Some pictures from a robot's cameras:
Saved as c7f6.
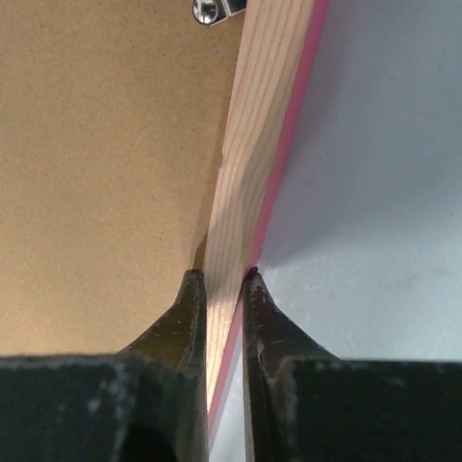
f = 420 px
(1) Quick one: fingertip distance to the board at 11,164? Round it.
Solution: Around 10 cm.
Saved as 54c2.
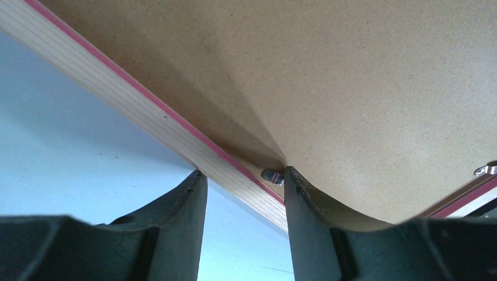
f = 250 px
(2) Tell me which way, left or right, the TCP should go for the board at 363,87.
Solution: Right.
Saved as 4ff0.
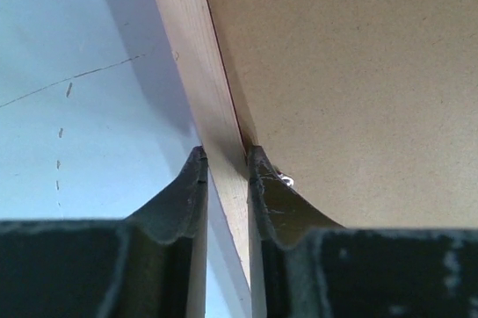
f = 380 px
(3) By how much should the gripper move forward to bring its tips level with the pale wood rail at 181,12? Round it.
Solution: Around 2 cm.
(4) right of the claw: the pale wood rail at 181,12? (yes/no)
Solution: No.
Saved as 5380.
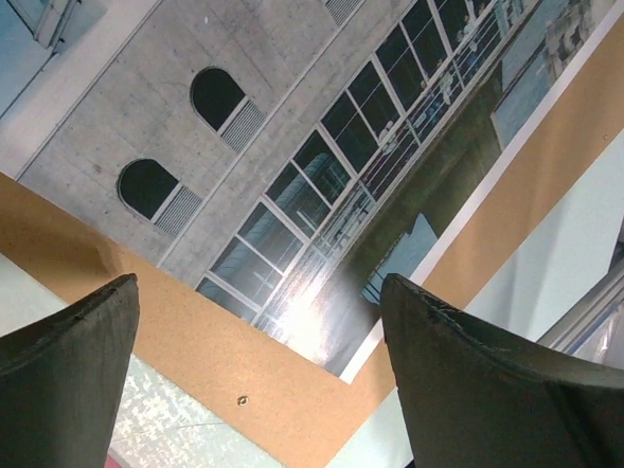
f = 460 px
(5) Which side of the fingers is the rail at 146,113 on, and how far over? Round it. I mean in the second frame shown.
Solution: Left 5 cm.
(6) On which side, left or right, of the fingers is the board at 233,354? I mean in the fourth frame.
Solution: Left.
